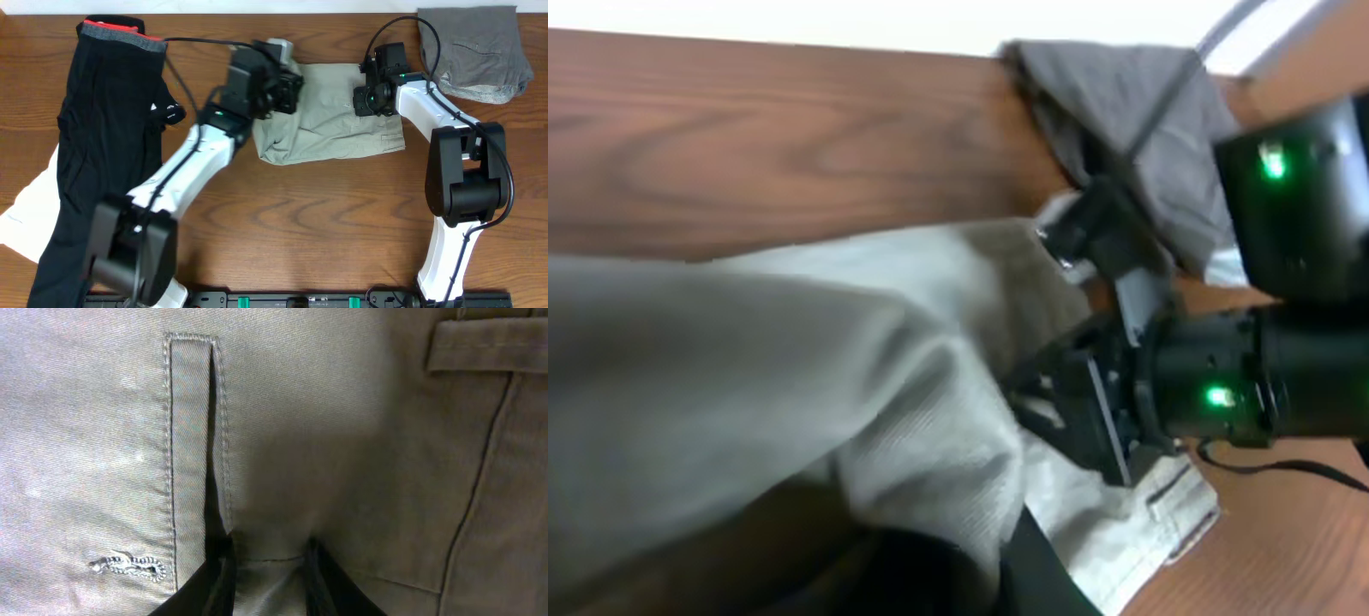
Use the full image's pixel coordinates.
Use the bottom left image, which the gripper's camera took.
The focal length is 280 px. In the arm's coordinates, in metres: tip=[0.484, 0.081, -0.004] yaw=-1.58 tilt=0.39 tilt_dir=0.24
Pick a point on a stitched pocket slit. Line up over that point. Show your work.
Stitched pocket slit: at (210, 436)
Where the gripper would land: (270, 562)
Offset right in the image ~ -0.015 m
Offset up in the image ~ 0.042 m
Image right, in the arm's axes = (cos(yaw), sin(yaw)) = (cos(-1.58), sin(-1.58)) = (-0.009, -1.000)
Image up, in the arm's axes = (-sin(yaw), cos(yaw)) = (1.000, -0.009)
Move = offset right * image right + offset up * image up = -0.015 * (-0.009, -1.000) + 0.042 * (1.000, -0.009) = (0.042, 0.015) m
New position = tip + move = (0.484, 0.081) + (0.042, 0.015) = (0.526, 0.096) m
Length of the move = sqrt(0.042**2 + 0.015**2) = 0.045 m
Lined up before moving (within 0.02 m)? 0.045 >= 0.02, so no
